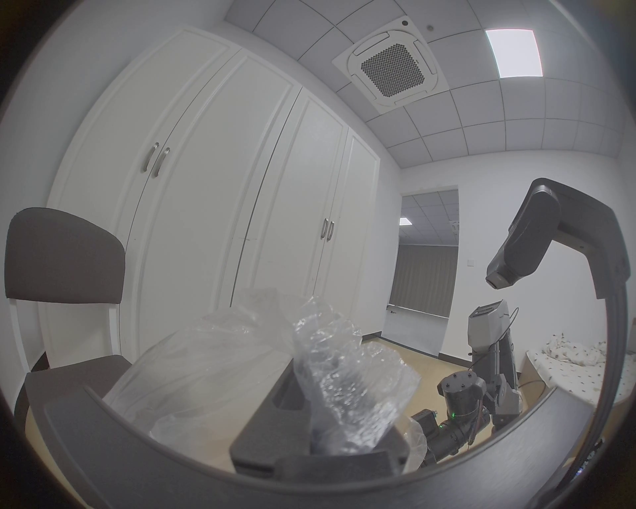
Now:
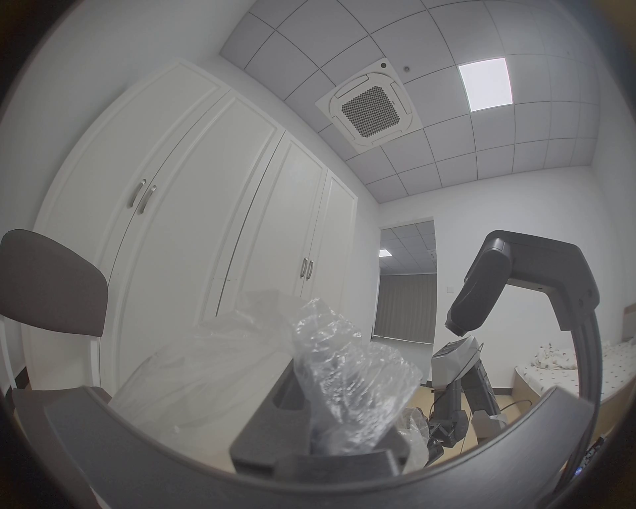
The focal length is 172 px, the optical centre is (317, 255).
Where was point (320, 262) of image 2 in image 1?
[341, 224]
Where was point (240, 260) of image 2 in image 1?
[259, 220]
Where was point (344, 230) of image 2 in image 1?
[365, 192]
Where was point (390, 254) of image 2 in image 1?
[410, 223]
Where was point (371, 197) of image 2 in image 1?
[393, 162]
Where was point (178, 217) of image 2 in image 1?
[193, 178]
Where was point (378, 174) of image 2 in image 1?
[401, 137]
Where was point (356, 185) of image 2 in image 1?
[377, 148]
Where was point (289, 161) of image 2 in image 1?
[307, 119]
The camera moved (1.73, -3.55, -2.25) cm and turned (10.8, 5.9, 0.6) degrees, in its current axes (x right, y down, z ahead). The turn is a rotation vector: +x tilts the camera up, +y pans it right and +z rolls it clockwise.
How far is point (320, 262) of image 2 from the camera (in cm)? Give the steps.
In image 1: (341, 224)
Lens distortion: small
Corrected for the turn = (341, 224) rotated by (-10.8, -5.9, -0.6) degrees = (323, 257)
Disparity in y = 257 − 262 = -5 px, too small to triangulate
Depth by eye ≈ 101.0 cm
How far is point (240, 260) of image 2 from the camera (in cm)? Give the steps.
In image 1: (259, 220)
Lens distortion: small
Corrected for the turn = (259, 220) rotated by (-10.8, -5.9, -0.6) degrees = (240, 253)
Disparity in y = 253 − 260 = -7 px, too small to triangulate
Depth by eye ≈ 66.9 cm
